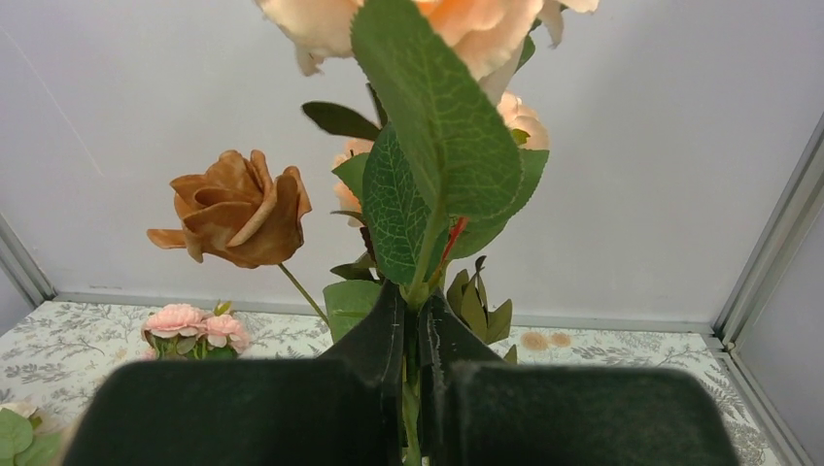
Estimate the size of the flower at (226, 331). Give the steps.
True span ≈ 6.5 cm
Opposite edges: (205, 325), (249, 338)
Span in pixels = √((249 - 205)² + (338 - 325)²) = 46 px
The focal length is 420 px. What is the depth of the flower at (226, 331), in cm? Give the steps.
Depth = focal length · true span / span in pixels = 420 · 6.5 / 46 = 59.3 cm
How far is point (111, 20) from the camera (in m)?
0.501
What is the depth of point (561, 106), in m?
0.508
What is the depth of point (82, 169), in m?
0.619
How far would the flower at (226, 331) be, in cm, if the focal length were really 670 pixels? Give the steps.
Depth = focal length · true span / span in pixels = 670 · 6.5 / 46 = 94.7 cm
